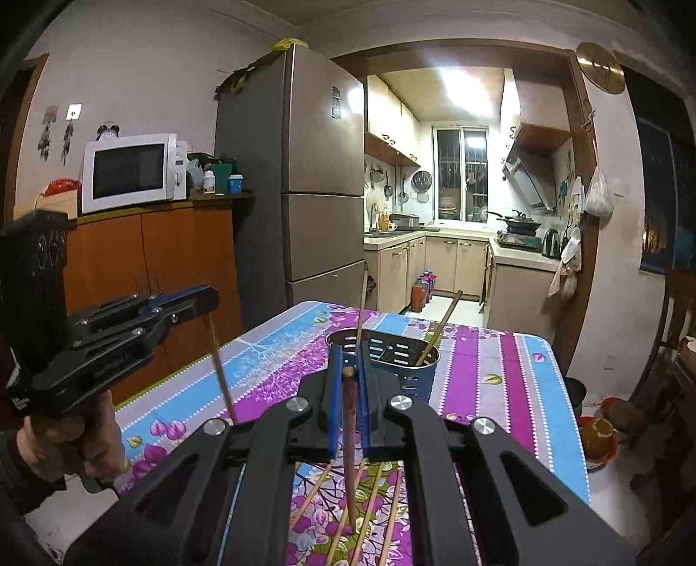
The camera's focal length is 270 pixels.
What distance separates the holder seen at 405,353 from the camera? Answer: 368 millimeters
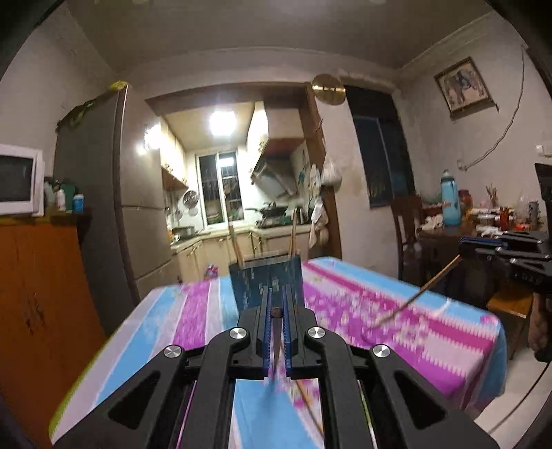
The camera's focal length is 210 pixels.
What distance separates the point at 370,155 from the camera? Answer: 1835 millimeters
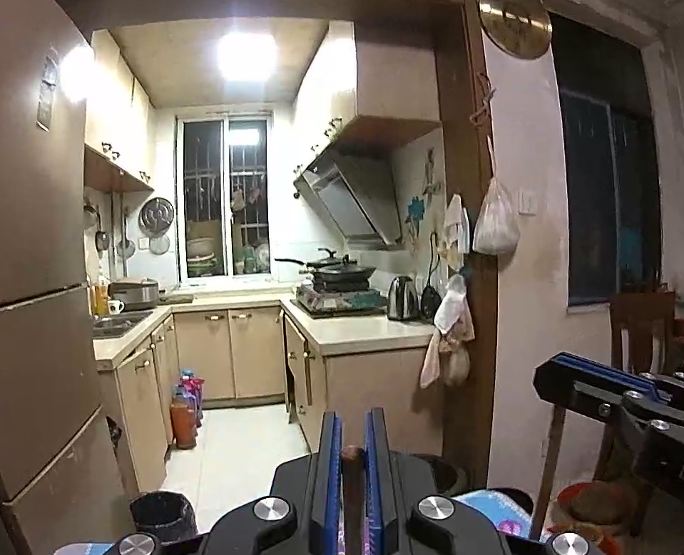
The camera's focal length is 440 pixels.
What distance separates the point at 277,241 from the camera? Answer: 3543 millimeters
